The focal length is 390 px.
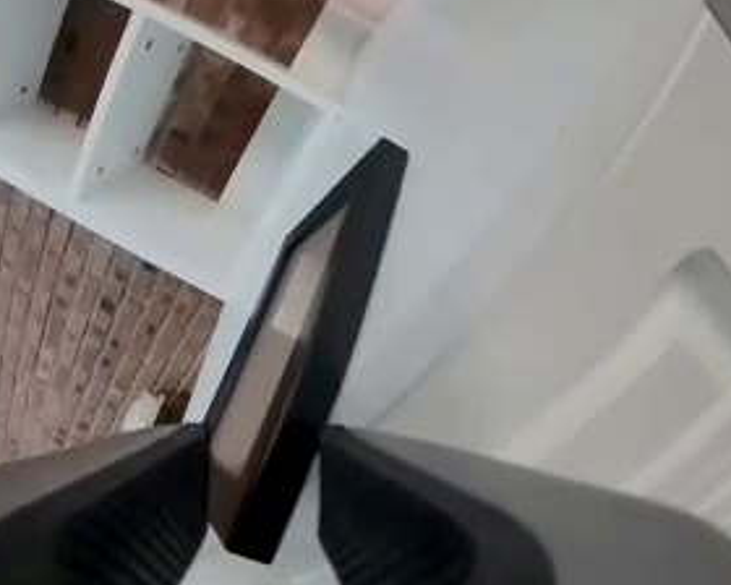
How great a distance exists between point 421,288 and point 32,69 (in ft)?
2.355

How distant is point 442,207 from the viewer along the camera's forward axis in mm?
142

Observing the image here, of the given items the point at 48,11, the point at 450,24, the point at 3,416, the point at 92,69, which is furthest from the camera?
the point at 3,416

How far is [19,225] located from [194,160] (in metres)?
0.486

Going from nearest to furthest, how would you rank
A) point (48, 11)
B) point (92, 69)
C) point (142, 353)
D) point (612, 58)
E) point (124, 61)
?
point (612, 58)
point (124, 61)
point (48, 11)
point (92, 69)
point (142, 353)

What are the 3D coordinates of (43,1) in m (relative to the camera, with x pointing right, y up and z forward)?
(-0.457, 0.428, 0.353)

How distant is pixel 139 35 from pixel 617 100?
1.432ft

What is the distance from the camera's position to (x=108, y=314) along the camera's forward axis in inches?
32.70

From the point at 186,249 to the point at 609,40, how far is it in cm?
49.5

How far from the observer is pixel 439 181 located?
152mm

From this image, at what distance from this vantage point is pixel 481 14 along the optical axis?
0.581 ft

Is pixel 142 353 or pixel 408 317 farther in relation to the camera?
pixel 142 353

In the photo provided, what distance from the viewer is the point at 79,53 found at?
0.511 meters

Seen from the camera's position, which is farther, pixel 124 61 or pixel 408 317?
pixel 124 61

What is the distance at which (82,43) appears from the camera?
502mm

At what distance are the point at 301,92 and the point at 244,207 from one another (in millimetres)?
324

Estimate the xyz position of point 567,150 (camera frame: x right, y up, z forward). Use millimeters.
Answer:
(55, 35, 100)

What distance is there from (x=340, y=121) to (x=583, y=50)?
0.290m

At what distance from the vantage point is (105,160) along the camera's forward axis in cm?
42.2

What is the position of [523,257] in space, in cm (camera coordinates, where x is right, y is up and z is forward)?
(4.1, 0.8, 10.2)

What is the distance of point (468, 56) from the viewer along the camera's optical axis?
6.79 inches

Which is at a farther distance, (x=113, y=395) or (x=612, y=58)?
(x=113, y=395)

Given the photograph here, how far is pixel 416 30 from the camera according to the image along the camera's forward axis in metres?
0.277
